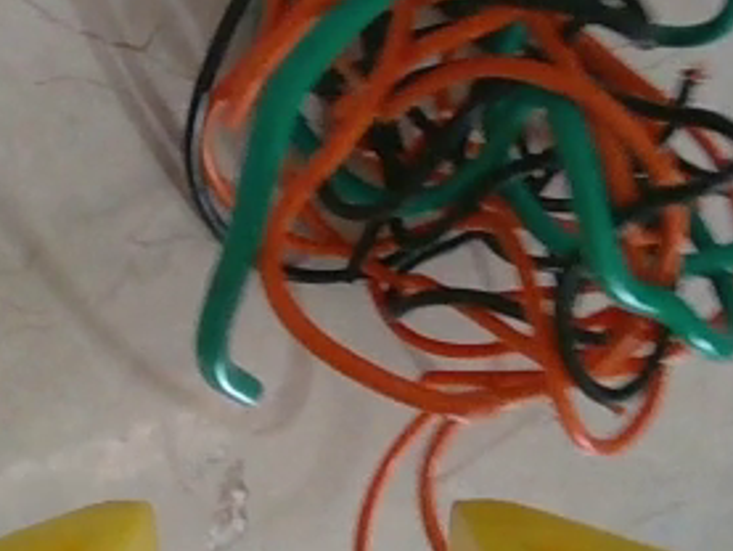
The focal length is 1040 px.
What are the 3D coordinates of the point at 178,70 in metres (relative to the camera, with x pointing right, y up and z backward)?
(-0.021, 0.023, -0.116)

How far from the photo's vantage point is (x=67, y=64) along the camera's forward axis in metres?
0.108

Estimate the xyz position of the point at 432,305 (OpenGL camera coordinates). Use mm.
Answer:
(8, -4, -137)

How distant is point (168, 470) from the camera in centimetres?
12.7

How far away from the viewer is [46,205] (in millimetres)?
110

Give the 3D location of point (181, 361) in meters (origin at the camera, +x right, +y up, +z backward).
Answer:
(-0.022, -0.010, -0.125)

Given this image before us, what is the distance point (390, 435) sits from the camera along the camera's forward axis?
0.148 metres

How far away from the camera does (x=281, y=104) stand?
0.082 meters

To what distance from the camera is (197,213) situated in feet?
0.399

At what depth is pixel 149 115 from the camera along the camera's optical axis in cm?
11.5

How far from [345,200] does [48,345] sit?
0.036m

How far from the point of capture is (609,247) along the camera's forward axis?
96mm

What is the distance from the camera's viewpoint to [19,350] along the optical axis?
0.366ft
